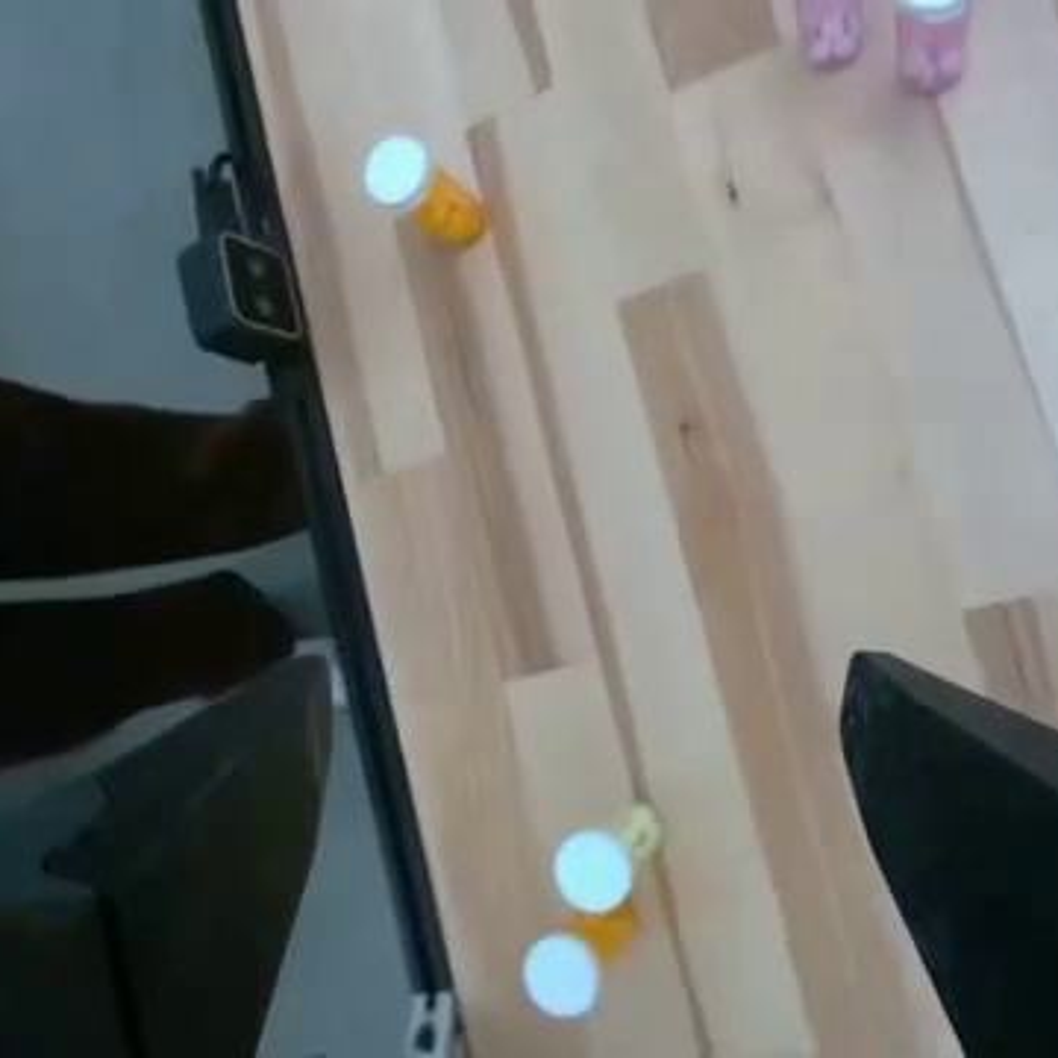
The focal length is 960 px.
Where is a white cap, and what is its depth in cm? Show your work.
Position in the image: (559, 965)
Endpoints: (524, 977), (601, 977)
Size in the image = 601 - 524 = 77 px
Real size ≈ 2.6 cm
Distance = focal length × real size / size in the image = 960 × 2.6 / 77 = 32.4 cm
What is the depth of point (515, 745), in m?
0.398
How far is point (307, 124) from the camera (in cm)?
45.4
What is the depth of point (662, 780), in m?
0.373
